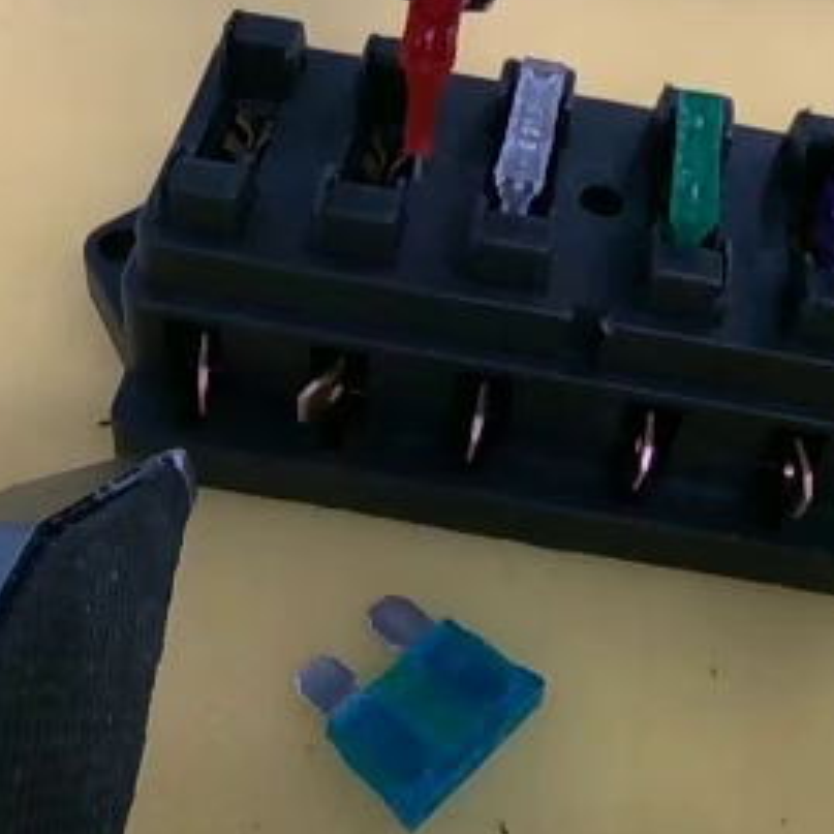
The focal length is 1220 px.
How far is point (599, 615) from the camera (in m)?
0.134
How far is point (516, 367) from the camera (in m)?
0.123
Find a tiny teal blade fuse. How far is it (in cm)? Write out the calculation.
Location: (417, 723)
Opposite edges: (348, 761), (473, 636)
Apparent size = sqrt((473 - 348)**2 + (761 - 636)**2) = 177 px
Real size ~ 1.8 cm
Distance from the camera = focal length * real size / apparent size = 1220 * 1.8 / 177 = 12.4 cm
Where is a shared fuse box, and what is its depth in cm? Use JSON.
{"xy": [674, 333], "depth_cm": 12.0}
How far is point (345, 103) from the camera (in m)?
0.137
